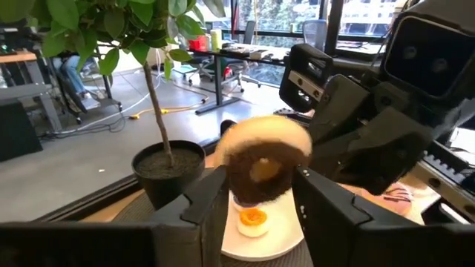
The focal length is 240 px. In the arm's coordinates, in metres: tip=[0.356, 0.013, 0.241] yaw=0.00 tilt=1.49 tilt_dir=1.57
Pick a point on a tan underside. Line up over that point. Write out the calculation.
Tan underside: pixel (263, 167)
Going straight down, the gripper lands at: (261, 177)
Error right in the image ≈ 0.001 m
Error up in the image ≈ 0.004 m
Image right, in the arm's axes = (cos(yaw), sin(yaw)) = (cos(0.00), sin(0.00)) = (1.000, 0.000)
Image up, in the arm's axes = (-sin(yaw), cos(yaw)) = (0.000, 1.000)
Move = error right · image right + error up · image up = 0.001 · (1.000, 0.000) + 0.004 · (0.000, 1.000) = (0.001, 0.004) m
New position = tip + move = (0.356, 0.013) + (0.001, 0.004) = (0.357, 0.017) m
Length of the move = √(0.001² + 0.004²) = 0.004 m
Already lined up (within 0.02 m)? 0.004 < 0.02, so yes
